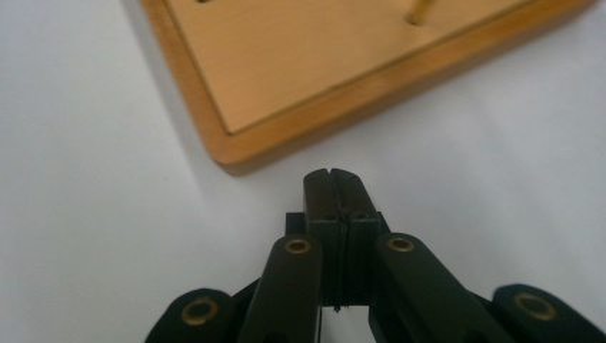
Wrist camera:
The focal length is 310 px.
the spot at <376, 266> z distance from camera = 0.07 m
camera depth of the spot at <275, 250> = 0.07 m
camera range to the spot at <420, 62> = 0.13 m
